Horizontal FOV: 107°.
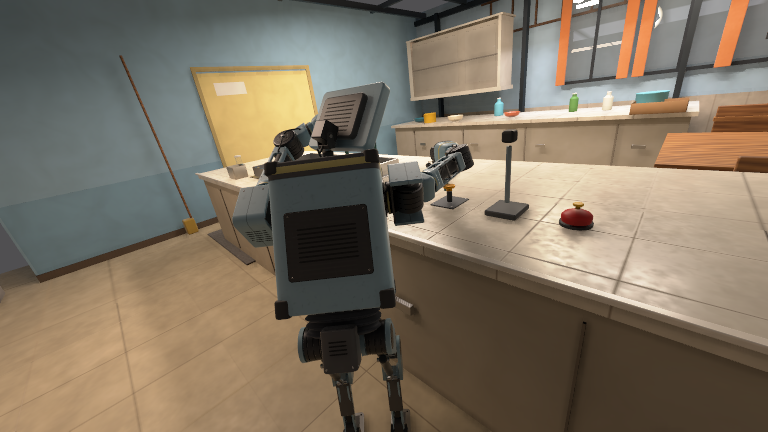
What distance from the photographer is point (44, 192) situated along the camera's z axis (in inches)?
125.67

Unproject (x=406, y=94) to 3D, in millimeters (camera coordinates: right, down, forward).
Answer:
(549, -2963, 6981)

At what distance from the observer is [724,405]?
66.6 cm

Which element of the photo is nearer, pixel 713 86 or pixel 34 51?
pixel 34 51

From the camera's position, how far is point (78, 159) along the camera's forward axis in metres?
3.329

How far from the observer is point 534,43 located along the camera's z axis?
528.7 cm

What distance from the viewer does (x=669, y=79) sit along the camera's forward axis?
4.278 metres

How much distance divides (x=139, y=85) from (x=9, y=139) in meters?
1.326

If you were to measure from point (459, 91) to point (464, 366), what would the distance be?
225.43 inches

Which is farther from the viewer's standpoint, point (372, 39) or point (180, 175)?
point (372, 39)

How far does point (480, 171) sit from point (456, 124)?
3591mm

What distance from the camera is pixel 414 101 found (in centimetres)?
723.0

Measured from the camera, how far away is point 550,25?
16.515 ft

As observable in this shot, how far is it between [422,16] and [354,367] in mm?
7422

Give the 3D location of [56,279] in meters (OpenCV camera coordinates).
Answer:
(-3.785, 0.734, 3.309)

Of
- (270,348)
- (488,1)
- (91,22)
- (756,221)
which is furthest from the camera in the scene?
(488,1)

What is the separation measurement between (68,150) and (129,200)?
0.765 metres

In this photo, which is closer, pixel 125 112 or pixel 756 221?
pixel 756 221

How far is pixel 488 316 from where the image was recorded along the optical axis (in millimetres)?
1072

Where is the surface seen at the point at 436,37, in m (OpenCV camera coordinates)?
(1.064, -3.616, 5.800)

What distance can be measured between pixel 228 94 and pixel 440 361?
4628 mm

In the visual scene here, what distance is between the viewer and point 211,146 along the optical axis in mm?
4256

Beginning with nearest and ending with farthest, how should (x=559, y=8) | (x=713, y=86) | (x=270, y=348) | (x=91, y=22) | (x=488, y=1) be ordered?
(x=270, y=348), (x=91, y=22), (x=713, y=86), (x=559, y=8), (x=488, y=1)
